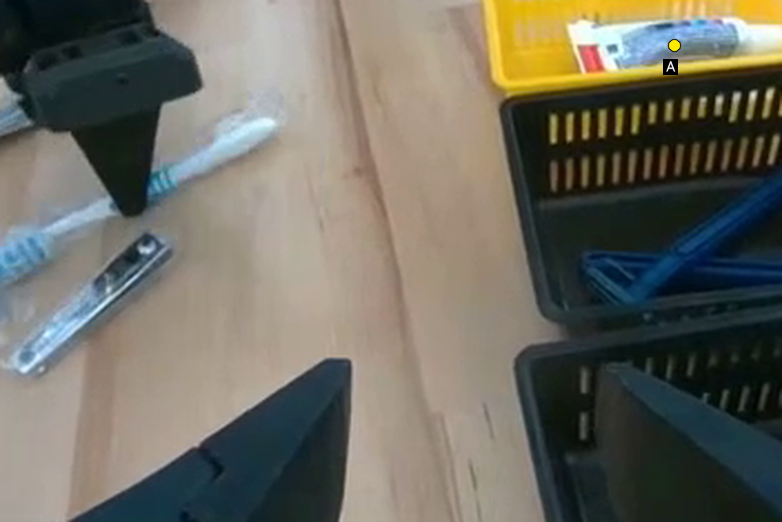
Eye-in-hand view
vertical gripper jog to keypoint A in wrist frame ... up 3.3cm
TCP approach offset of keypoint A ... 25.6cm
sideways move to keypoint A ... right 10.7cm
